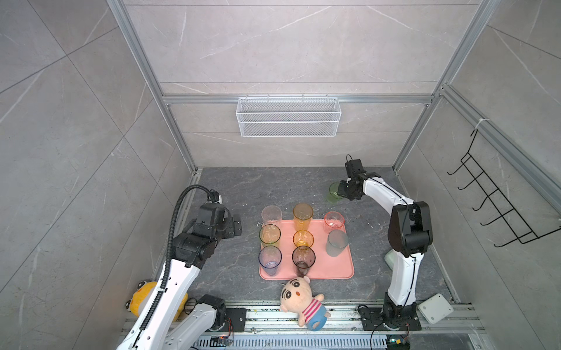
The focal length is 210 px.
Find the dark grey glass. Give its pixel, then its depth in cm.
(303, 261), 87.0 cm
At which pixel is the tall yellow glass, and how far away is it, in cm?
(302, 218), 85.4 cm
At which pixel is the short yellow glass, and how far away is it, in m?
(301, 237), 0.910 m
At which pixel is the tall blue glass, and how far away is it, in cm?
(271, 260), 85.5 cm
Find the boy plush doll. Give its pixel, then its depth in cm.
(297, 292), 72.5 cm
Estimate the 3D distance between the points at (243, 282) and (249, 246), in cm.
14.8
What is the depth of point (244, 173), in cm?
121.4
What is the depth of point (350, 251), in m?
0.906
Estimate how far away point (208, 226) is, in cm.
51.9
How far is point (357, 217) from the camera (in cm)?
102.6
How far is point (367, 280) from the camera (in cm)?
84.3
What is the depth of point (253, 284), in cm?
83.0
